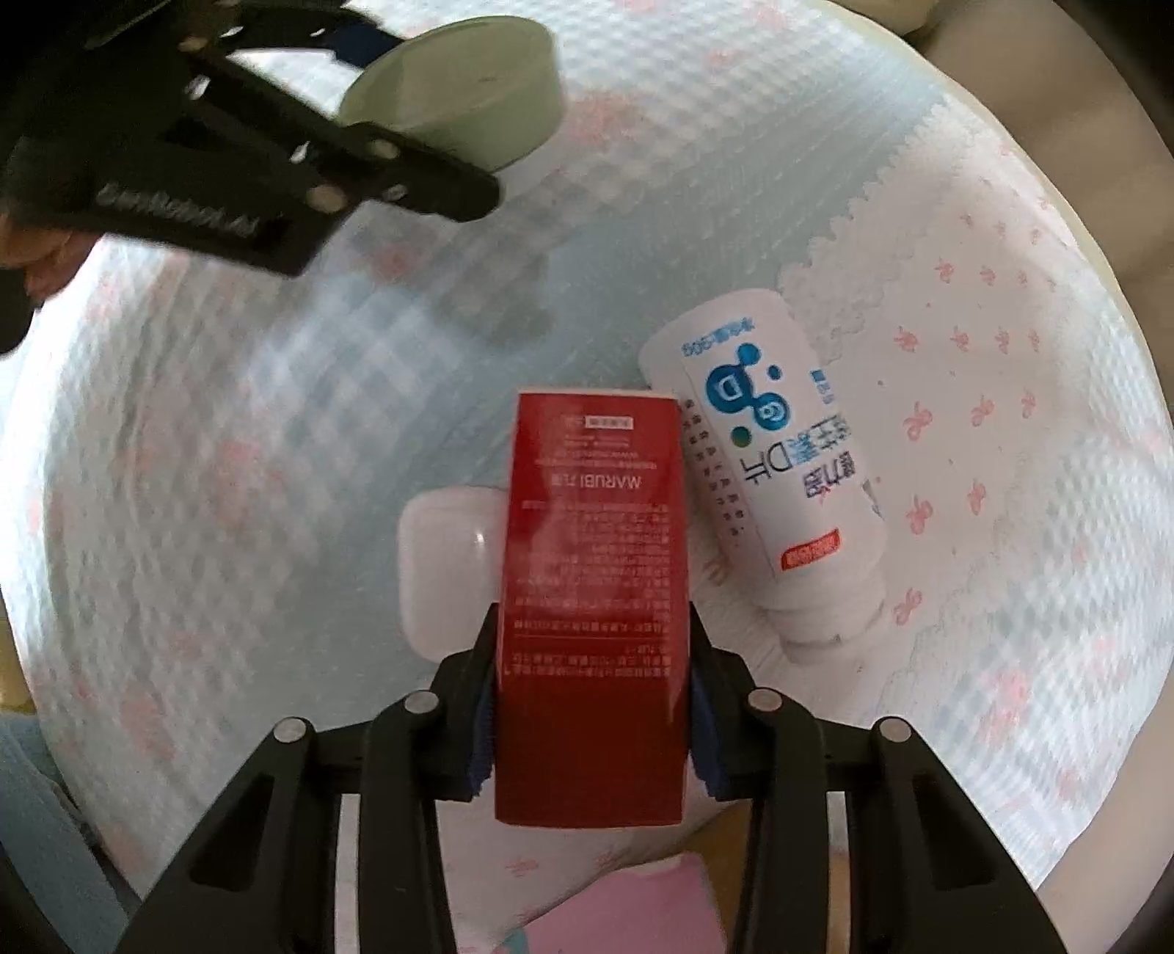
Does the red carton measure less than 2cm from side to side?
no

How much distance separates the camera from the red carton?
8.8cm

